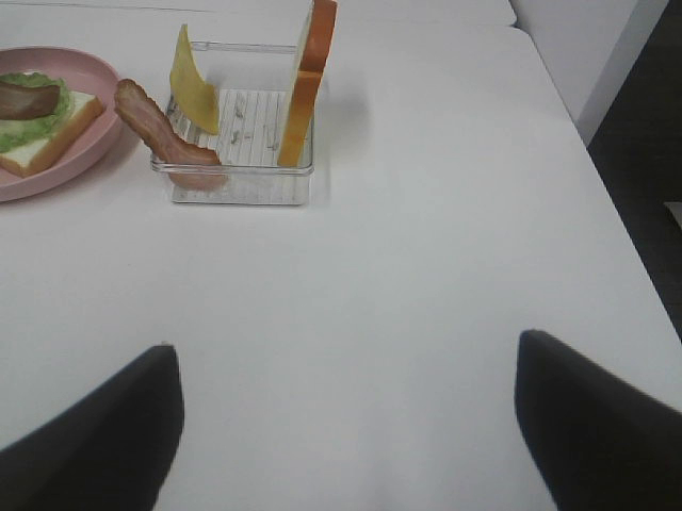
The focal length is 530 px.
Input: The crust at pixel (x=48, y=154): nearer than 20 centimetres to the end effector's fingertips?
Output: No.
